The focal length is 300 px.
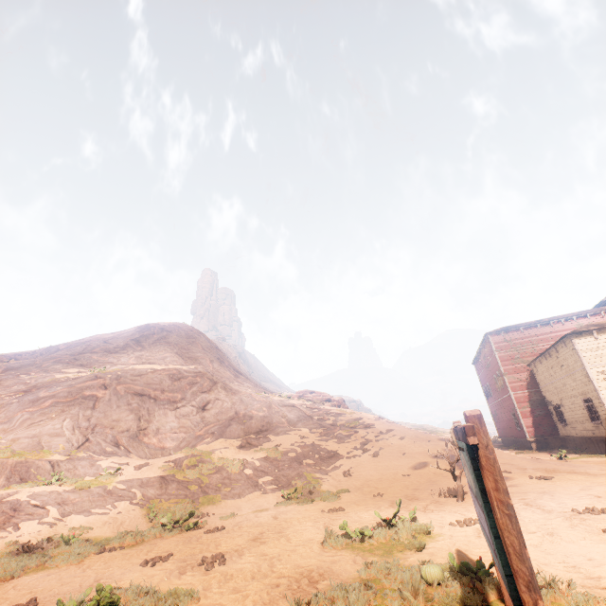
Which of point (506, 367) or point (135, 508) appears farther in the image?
point (506, 367)

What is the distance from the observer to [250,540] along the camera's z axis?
846cm

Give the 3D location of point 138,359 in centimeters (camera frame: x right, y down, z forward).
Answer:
(-1954, 670, 3603)

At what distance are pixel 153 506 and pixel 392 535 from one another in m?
9.92

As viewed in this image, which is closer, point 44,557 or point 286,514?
point 44,557

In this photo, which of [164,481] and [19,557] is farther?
[164,481]

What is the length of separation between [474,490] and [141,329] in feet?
152

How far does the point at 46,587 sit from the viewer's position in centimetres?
661

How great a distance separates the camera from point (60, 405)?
66.7ft

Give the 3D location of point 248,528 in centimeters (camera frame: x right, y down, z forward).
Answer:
(-175, 727, 976)

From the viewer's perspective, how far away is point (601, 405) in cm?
1803

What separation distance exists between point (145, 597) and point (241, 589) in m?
1.64

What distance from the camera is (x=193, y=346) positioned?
4291cm

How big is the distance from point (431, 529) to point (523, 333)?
98.1 feet

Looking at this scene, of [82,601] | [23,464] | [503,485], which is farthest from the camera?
[23,464]

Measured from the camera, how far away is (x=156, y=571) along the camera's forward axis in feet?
22.3

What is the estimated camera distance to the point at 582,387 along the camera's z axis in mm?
19672

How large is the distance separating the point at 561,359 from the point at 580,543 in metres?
20.6

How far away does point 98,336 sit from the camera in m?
44.4

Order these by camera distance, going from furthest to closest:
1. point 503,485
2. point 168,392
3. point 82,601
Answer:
point 168,392 > point 82,601 > point 503,485

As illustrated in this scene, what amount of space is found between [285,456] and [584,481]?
45.1 feet

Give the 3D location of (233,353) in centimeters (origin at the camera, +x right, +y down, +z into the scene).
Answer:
(-1611, 1172, 7012)

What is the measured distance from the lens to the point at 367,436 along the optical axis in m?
21.9
